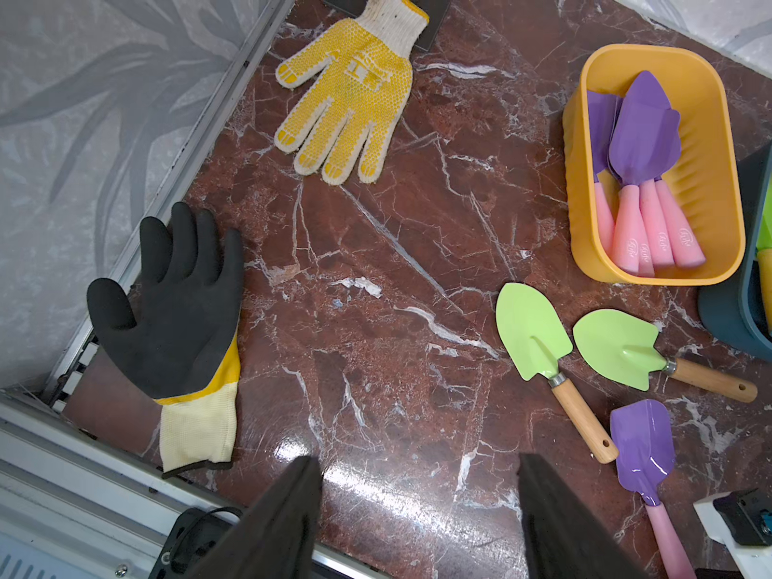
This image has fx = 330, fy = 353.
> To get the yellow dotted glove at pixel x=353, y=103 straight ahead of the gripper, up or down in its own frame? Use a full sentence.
To aim directly at the yellow dotted glove at pixel x=353, y=103, the end effector must shift, in its own frame, up.
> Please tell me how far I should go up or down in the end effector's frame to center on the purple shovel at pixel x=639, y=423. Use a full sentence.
For the arm to point straight at the purple shovel at pixel x=639, y=423, its up/down shift in the gripper's frame is 18.9 cm down.
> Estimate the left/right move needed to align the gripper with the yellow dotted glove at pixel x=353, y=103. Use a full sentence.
The left-right offset of the yellow dotted glove at pixel x=353, y=103 with respect to the end effector is 7.4 cm left.
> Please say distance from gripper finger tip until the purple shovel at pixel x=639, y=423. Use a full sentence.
From the end effector fingertips to the purple shovel at pixel x=639, y=423 it is 35.6 cm.
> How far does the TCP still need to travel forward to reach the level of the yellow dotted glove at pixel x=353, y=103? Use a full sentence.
Projected onto the approach axis, the distance from the fingertips to the yellow dotted glove at pixel x=353, y=103 comes to 36.7 cm.
